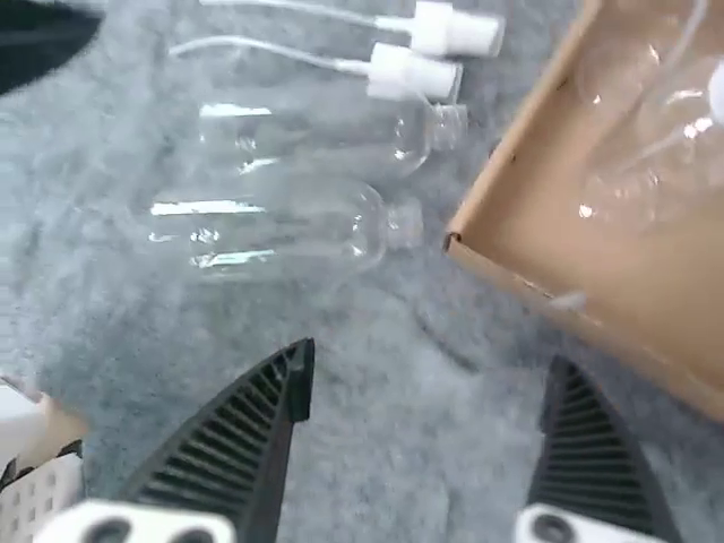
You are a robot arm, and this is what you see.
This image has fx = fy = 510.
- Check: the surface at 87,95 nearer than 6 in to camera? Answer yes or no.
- no
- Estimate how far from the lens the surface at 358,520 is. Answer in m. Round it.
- 0.22 m
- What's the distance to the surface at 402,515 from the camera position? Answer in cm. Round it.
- 22 cm
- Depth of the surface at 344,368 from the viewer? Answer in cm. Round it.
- 24 cm
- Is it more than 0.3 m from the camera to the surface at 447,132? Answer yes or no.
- no
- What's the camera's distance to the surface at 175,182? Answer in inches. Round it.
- 10 in
